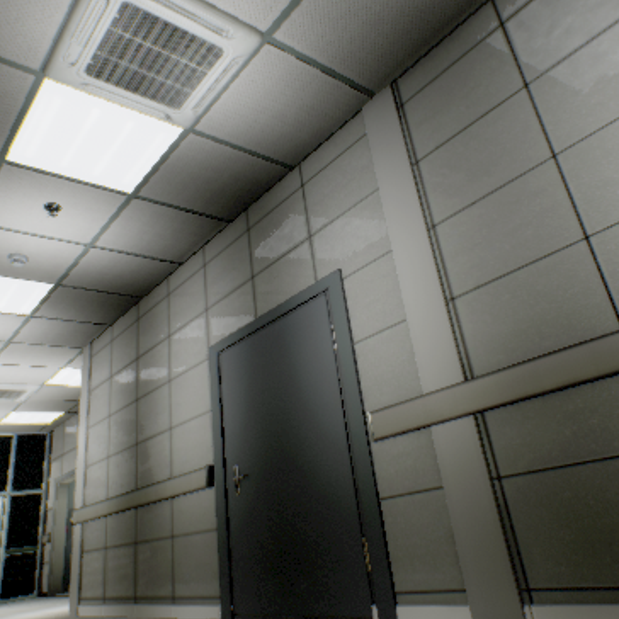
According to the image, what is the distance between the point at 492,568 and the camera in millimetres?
2753

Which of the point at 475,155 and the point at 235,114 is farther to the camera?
the point at 235,114

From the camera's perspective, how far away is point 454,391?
300cm

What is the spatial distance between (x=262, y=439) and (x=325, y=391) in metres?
0.82

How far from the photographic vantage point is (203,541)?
4.88 m

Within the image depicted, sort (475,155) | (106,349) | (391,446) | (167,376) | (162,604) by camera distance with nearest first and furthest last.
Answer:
1. (475,155)
2. (391,446)
3. (162,604)
4. (167,376)
5. (106,349)

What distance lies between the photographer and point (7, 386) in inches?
360

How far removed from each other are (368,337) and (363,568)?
1385 millimetres

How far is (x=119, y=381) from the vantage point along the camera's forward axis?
6874mm

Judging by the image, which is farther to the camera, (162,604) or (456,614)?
(162,604)

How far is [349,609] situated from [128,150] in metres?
3.47

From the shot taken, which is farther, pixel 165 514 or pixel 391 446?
pixel 165 514

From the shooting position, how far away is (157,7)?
9.48 feet

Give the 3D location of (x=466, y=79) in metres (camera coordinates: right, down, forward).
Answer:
(0.98, -1.44, 3.24)

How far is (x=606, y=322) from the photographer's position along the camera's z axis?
2.47m

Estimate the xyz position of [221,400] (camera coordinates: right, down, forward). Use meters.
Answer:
(-0.77, 0.78, 4.95)

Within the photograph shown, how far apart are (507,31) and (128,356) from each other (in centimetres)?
550

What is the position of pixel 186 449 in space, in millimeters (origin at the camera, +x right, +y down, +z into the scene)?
(-1161, 1301, 5339)

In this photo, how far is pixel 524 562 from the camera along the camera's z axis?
266cm

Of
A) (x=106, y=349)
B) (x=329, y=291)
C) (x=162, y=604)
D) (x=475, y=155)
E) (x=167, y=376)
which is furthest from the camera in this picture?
(x=106, y=349)

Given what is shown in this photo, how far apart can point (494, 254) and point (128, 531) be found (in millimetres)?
5006

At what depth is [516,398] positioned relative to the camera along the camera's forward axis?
2.72 metres

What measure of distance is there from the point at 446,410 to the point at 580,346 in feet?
2.70
